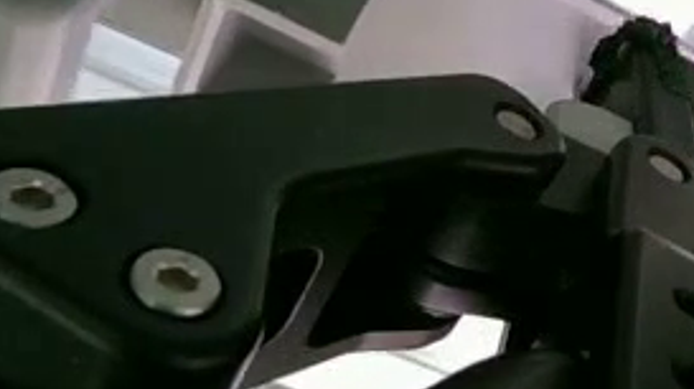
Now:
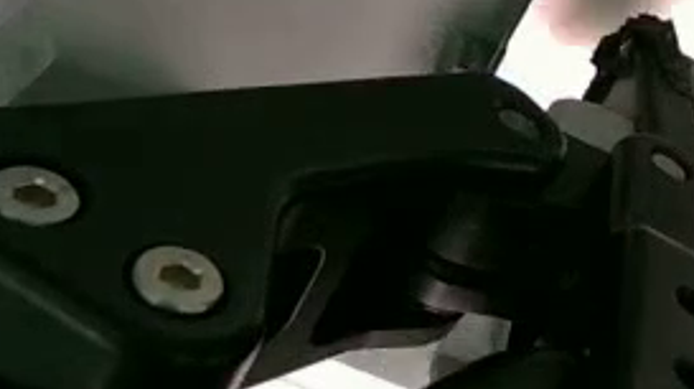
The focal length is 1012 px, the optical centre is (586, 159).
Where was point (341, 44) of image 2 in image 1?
out of view
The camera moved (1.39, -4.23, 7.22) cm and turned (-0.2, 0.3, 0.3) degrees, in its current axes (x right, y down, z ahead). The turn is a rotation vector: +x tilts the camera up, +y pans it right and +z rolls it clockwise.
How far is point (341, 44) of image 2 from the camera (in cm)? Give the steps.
Match in image 1: out of view, so can't triangulate
Estimated depth ≈ 18.5 cm
